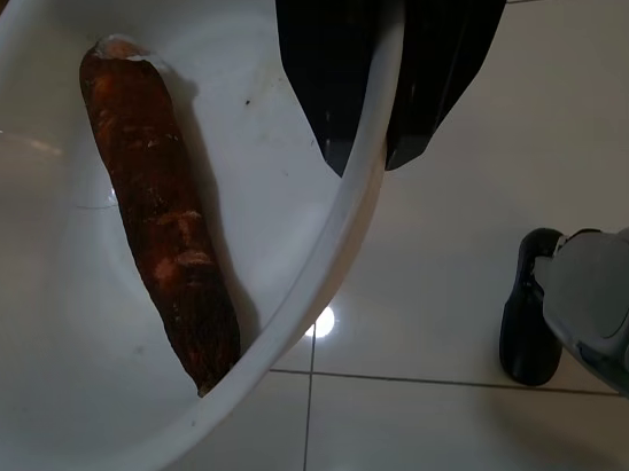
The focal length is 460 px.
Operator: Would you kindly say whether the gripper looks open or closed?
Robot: Closed on the rim
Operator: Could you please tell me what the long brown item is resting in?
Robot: A white bowl or basin
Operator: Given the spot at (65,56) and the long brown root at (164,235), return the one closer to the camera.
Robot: I'd say the long brown root at (164,235).
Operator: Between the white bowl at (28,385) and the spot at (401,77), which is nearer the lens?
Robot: Looks like the spot at (401,77).
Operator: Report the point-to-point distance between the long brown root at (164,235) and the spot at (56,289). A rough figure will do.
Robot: Looks like 7 cm.
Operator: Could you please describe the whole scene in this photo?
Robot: A white, round-rimmed container holds a long brown root that looks like cassava, and black gripper fingers are at its rim. Beneath it is a pale, glossy tiled floor. At the right edge, a grey and black object is partly in view.
